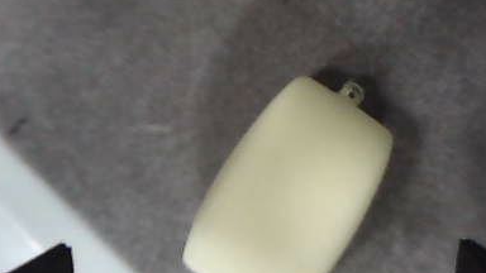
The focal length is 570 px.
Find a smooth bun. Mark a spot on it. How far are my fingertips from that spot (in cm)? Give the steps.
Where the fingertips would meet: at (269, 261), depth ≈ 12.3 cm
Smooth bun: at (291, 197), depth ≈ 14.4 cm
Ahead = object depth − fingertip depth = 14.4 − 12.3 = 2.1 cm
Right of the fingertips ≈ 0.6 cm
Down from the fingertips ≈ -1.1 cm
Distance = √(ahead² + right² + down²) = √(2.1² + 0.6² + (-1.1)²) = 2.4 cm
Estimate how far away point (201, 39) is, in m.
0.174
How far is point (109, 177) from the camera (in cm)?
18.7
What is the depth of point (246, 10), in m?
0.169
